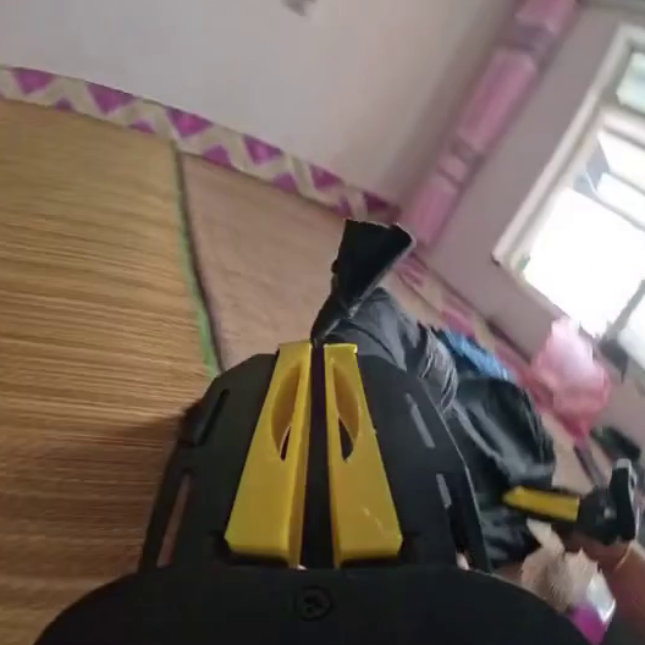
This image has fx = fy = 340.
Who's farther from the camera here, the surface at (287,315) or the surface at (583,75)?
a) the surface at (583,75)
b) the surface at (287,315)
a)
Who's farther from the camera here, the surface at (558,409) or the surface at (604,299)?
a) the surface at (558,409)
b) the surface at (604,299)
b)
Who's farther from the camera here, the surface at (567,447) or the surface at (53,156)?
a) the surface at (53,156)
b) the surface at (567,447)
b)
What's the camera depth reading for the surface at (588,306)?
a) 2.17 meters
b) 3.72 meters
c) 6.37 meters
a)
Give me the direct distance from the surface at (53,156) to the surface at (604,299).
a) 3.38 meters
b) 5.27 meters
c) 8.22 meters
a)
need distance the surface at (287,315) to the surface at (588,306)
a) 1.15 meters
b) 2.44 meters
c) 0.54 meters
b)
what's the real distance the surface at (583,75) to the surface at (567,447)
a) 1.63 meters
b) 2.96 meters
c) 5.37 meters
b)
